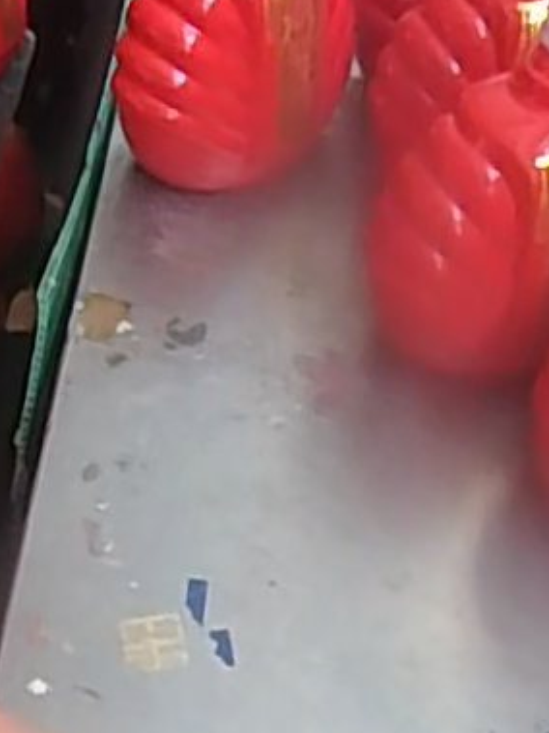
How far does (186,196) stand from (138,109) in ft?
0.18

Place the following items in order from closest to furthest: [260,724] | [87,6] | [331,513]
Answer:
[260,724] < [331,513] < [87,6]

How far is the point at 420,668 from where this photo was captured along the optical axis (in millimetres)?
435

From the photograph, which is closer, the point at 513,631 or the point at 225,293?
the point at 513,631

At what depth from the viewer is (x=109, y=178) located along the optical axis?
24.23 inches

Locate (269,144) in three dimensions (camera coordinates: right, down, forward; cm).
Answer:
(-0.3, -11.1, 59.4)

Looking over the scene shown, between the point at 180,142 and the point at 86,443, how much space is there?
0.564ft

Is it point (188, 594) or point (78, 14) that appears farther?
point (78, 14)

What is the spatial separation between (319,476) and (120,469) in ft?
0.28

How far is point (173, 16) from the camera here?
543mm

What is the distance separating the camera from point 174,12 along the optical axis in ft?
1.78

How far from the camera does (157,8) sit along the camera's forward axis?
0.55 metres

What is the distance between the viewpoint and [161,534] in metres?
0.46

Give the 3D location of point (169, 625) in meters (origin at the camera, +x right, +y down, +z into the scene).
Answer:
(-0.039, 0.096, 0.434)

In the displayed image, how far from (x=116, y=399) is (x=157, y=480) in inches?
1.91

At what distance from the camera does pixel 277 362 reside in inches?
21.03

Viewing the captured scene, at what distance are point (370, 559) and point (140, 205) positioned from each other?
9.20 inches

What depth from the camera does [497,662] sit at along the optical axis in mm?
439

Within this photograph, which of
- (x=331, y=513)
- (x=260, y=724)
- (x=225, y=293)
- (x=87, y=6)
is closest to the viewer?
(x=260, y=724)

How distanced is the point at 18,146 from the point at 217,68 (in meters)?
0.52

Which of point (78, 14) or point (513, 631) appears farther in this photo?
point (78, 14)

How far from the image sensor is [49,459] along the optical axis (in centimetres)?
48.7

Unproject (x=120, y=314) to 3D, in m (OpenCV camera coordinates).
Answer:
(-0.072, -0.024, 0.546)
